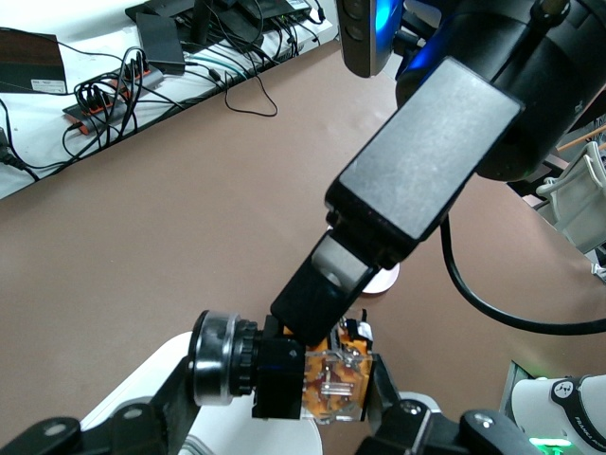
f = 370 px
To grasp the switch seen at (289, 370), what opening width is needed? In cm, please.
1.6 centimetres
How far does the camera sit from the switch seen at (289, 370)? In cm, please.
12.7 centimetres
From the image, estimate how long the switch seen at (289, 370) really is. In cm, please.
2.9 centimetres
